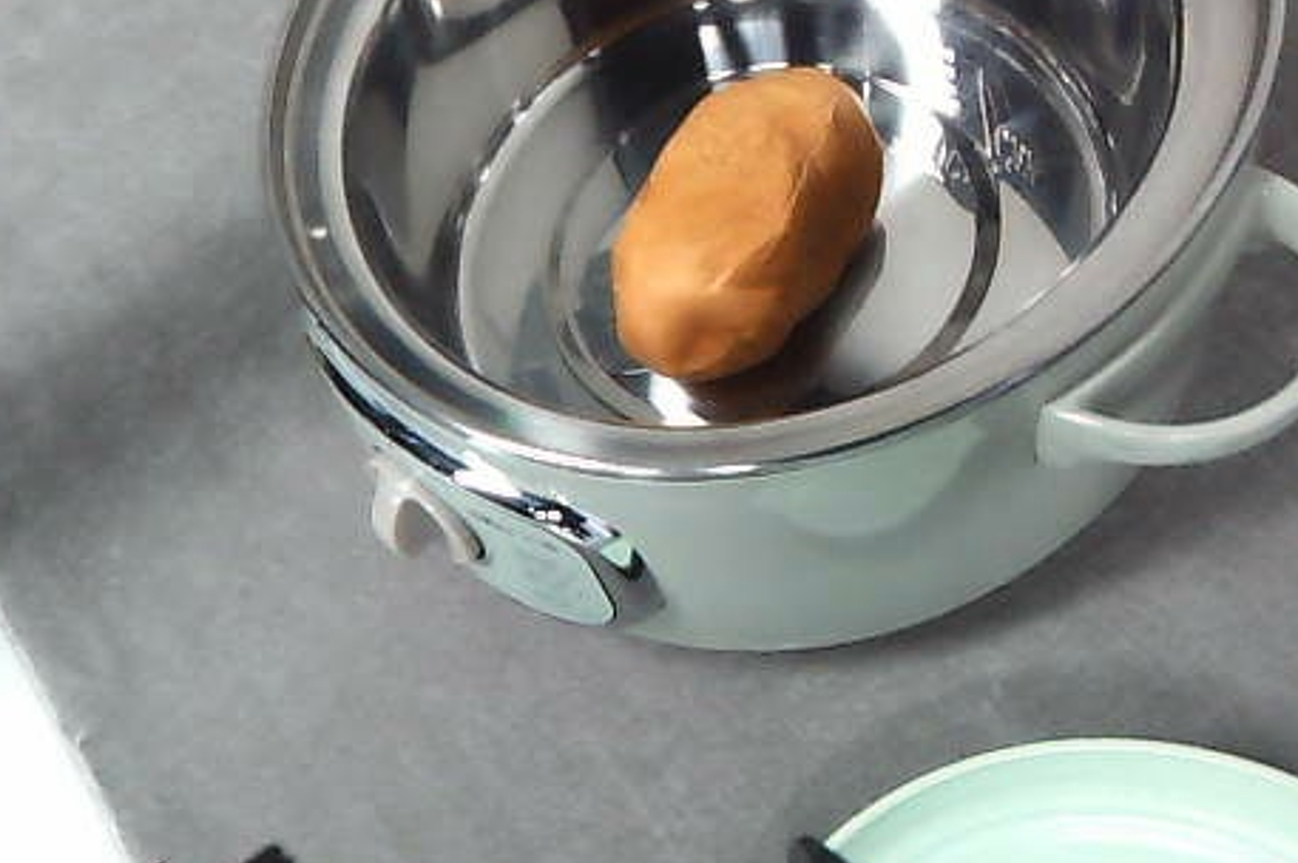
true width of the potato:
60 mm
the potato size along longest axis:
90 mm
the potato depth value:
326 mm
